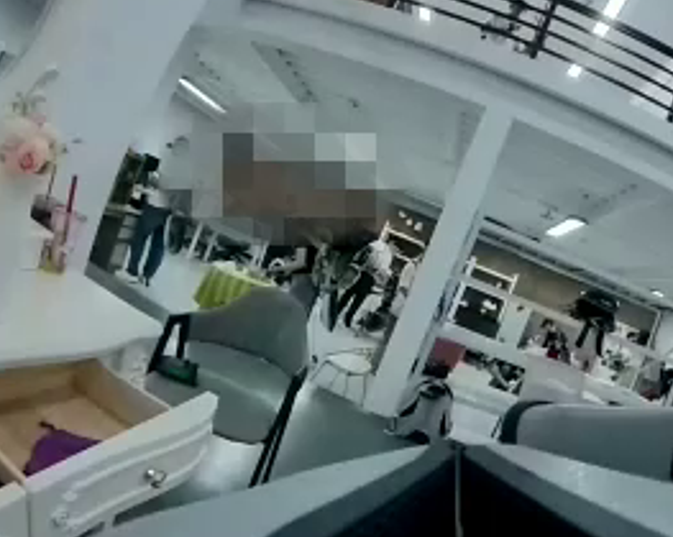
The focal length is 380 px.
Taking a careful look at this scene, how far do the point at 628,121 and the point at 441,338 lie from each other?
224.7 centimetres

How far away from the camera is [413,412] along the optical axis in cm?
240.2

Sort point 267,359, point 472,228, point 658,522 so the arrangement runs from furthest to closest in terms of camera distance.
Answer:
point 472,228
point 267,359
point 658,522

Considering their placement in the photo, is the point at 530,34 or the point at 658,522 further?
the point at 530,34

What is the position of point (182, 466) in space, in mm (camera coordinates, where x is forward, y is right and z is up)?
(628, -270, -326)

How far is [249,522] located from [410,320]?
268.3 centimetres

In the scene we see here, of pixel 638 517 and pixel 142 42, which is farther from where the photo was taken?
pixel 142 42

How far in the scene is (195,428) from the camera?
0.644m

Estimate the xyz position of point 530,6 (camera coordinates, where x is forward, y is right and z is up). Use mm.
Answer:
(2663, 1557, 2339)

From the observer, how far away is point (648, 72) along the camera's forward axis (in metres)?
2.349

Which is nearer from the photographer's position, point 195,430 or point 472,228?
point 195,430

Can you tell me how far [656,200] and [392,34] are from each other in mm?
2697

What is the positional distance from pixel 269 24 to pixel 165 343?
2990 millimetres

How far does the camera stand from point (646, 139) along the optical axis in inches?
85.16

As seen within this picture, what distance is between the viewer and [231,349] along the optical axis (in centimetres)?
157.8

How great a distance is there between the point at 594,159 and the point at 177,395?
10.061 feet

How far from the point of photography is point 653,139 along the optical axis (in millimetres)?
2106

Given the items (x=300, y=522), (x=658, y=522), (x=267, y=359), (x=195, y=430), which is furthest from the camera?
(x=267, y=359)

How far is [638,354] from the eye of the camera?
9.331 ft

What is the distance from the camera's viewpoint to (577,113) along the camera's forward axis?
235.9 cm

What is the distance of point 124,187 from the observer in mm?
4602

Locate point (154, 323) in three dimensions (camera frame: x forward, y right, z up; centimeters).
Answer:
(87.6, -40.8, -12.1)

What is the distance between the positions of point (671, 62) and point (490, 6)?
173.3cm
